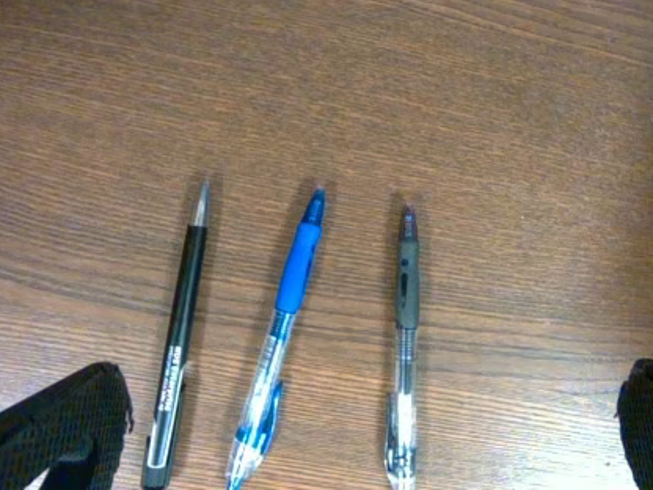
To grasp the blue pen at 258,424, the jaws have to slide left.
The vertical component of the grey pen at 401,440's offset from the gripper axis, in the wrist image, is thirteen centimetres down.
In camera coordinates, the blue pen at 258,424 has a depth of twenty-three centimetres.
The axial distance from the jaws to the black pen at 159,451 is eight centimetres.
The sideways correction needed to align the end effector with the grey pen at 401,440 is one centimetre right.
